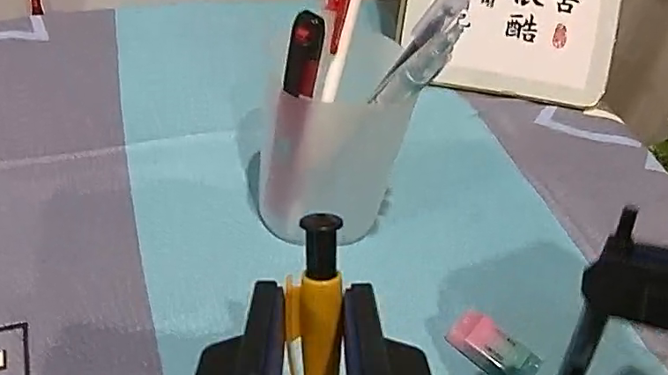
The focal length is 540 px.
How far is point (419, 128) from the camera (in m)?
0.372
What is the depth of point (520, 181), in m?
0.346
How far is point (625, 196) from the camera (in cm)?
35.1
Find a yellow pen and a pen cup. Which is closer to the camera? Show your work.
Yellow pen: pixel (319, 297), depth ≈ 11.6 cm
Pen cup: pixel (329, 155), depth ≈ 24.0 cm
Comparison: 11.6 < 24.0
Closer to the camera: yellow pen
